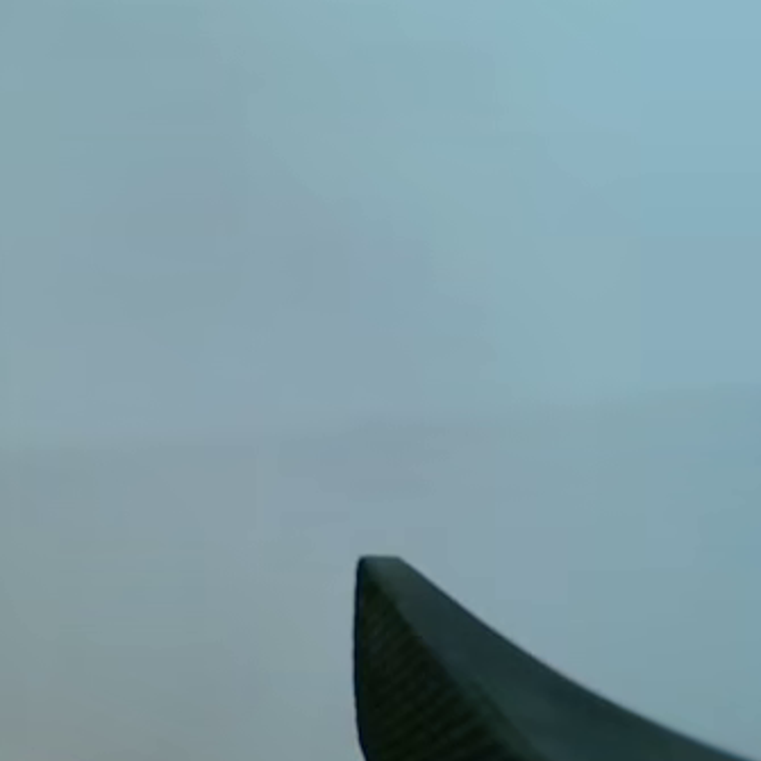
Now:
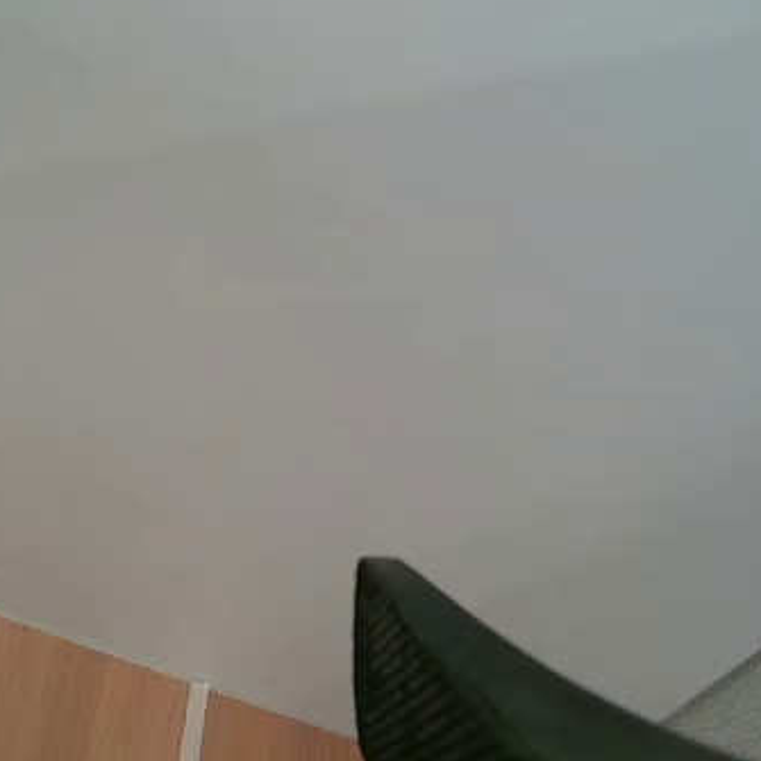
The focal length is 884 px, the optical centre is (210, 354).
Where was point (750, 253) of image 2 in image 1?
out of view
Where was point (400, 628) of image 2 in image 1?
on the gripper
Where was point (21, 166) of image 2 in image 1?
[277, 423]
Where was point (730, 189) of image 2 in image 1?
out of view
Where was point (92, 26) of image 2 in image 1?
[384, 281]
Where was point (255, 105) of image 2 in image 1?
[574, 383]
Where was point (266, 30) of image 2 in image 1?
[601, 300]
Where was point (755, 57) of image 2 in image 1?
out of view
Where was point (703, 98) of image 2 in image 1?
out of view
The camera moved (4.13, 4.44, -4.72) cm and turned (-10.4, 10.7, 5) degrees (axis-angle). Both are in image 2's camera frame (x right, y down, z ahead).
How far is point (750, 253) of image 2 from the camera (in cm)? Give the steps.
Match in image 1: out of view, so can't triangulate
Depth ≈ 34.3 cm
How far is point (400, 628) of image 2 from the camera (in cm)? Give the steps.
Match in image 1: it moves with the camera, so can't triangulate
Depth ≈ 9.5 cm
